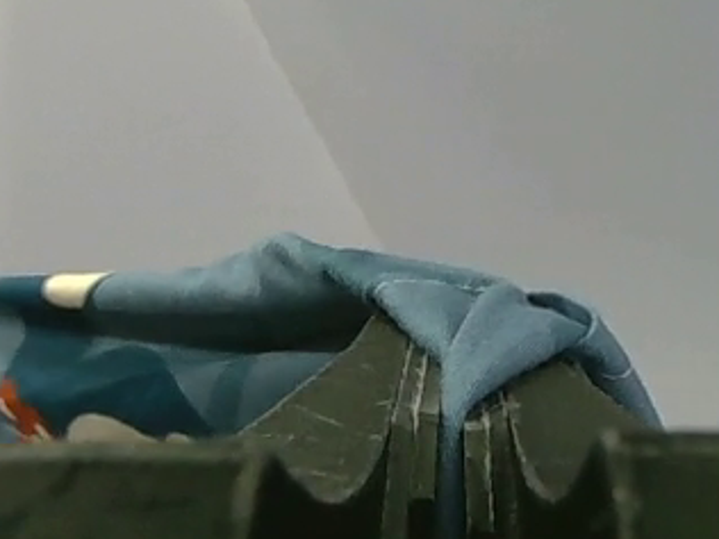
Estimate how far from the lens point (397, 337) is. A rough figure will do. Write numbers in words.

one hundred ten millimetres

How far do you reckon point (535, 451) is from point (467, 481)? A rough figure will do. Write numbers in words.

thirteen millimetres

Tell me if point (331, 435) is beyond 100 millimetres from the camera.

nope

